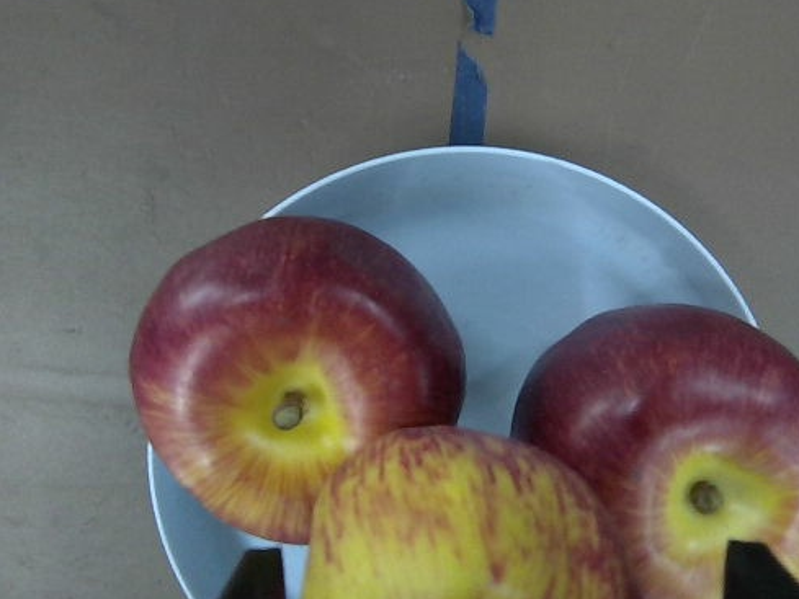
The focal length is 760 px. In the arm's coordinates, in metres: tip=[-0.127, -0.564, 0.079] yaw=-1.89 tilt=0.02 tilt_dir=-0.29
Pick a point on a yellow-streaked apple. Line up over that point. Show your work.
Yellow-streaked apple: at (474, 568)
Where the gripper would land: (483, 452)
Error right in the image ≈ -0.007 m
Error up in the image ≈ 0.020 m, after correcting for the viewing angle (in raw pixels, the point is below the landing spot)
Image right, in the arm's axes = (cos(yaw), sin(yaw)) = (cos(-1.89), sin(-1.89)) = (-0.314, -0.949)
Image up, in the arm's axes = (-sin(yaw), cos(yaw)) = (0.949, -0.314)
Move = error right * image right + error up * image up = -0.007 * (-0.314, -0.949) + 0.020 * (0.949, -0.314) = (0.021, 0.000) m
Target = tip + move = (-0.127, -0.564) + (0.021, 0.000) = (-0.106, -0.564) m
Length of the move = sqrt(0.021^2 + 0.000^2) = 0.021 m
Already lined up (within 0.02 m)? 0.021 >= 0.02, so no
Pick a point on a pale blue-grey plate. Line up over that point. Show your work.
Pale blue-grey plate: at (541, 229)
Where the gripper would land: (483, 452)
Error right in the image ≈ 0.017 m
Error up in the image ≈ 0.070 m
Image right, in the arm's axes = (cos(yaw), sin(yaw)) = (cos(-1.89), sin(-1.89)) = (-0.314, -0.949)
Image up, in the arm's axes = (-sin(yaw), cos(yaw)) = (0.949, -0.314)
Move = error right * image right + error up * image up = 0.017 * (-0.314, -0.949) + 0.070 * (0.949, -0.314) = (0.061, -0.038) m
Target = tip + move = (-0.127, -0.564) + (0.061, -0.038) = (-0.066, -0.602) m
Length of the move = sqrt(0.061^2 + (-0.038)^2) = 0.072 m
Already lined up (within 0.02 m)? 0.072 >= 0.02, so no
